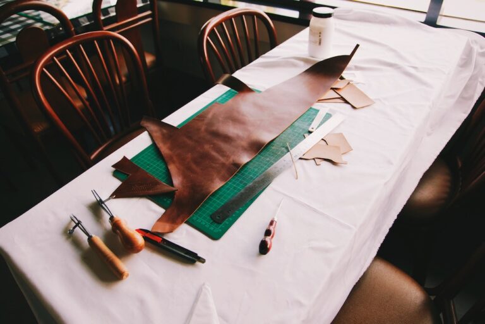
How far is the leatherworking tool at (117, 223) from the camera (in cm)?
59.5
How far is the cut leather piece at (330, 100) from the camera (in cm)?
97.8
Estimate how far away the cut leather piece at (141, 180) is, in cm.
73.1
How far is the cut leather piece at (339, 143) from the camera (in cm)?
82.7
